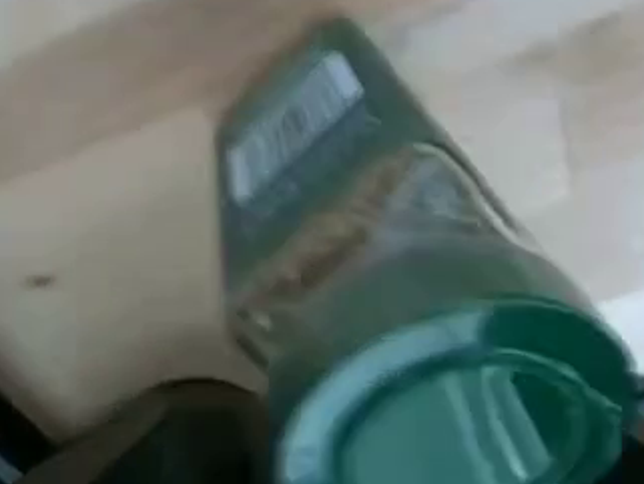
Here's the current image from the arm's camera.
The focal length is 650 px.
Next target the green-lidded jar at x=412, y=368: what gripper-frame move gets the fingertips there (inches)?
To get to the green-lidded jar at x=412, y=368: 0.0 in to the right, 1.0 in up and 1.4 in back.
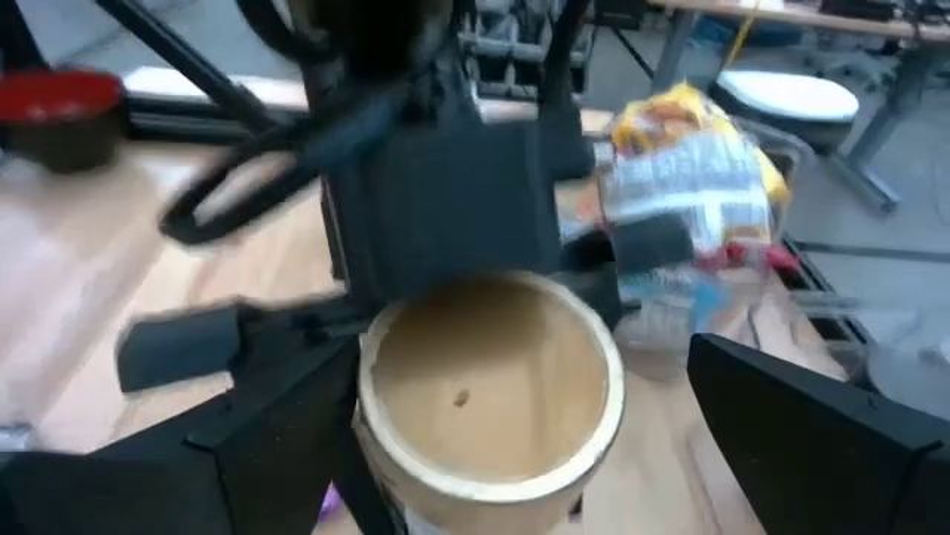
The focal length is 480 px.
Next target the tan jar at x=490, y=390: what gripper-frame move gets the fingertips there (inches)?
To get to the tan jar at x=490, y=390: 0.3 in to the left, 0.2 in down and 0.2 in back.
